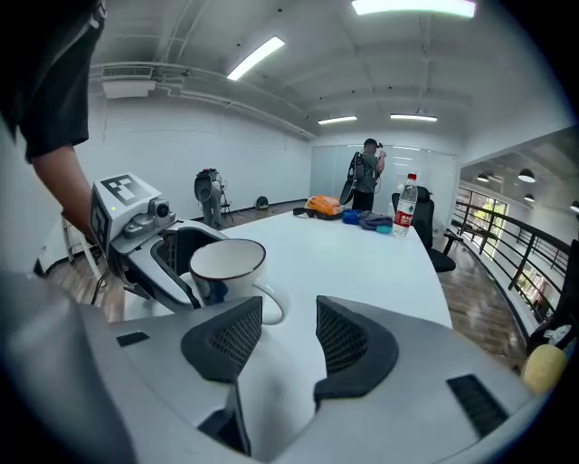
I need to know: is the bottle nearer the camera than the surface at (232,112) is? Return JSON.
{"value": true}

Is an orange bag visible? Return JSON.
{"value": true}

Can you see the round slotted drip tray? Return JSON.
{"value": false}

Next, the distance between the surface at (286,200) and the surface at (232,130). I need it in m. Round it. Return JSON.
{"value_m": 3.1}

